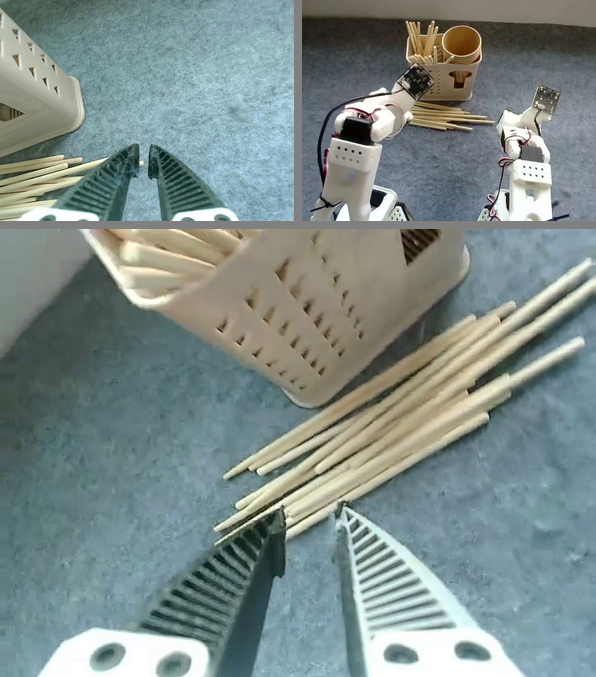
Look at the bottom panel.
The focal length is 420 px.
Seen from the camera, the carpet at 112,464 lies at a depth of 34.5cm.
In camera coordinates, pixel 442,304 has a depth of 26.2cm.
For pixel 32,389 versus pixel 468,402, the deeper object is pixel 32,389.
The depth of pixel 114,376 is 36.0cm.
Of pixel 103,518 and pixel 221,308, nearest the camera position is pixel 221,308.
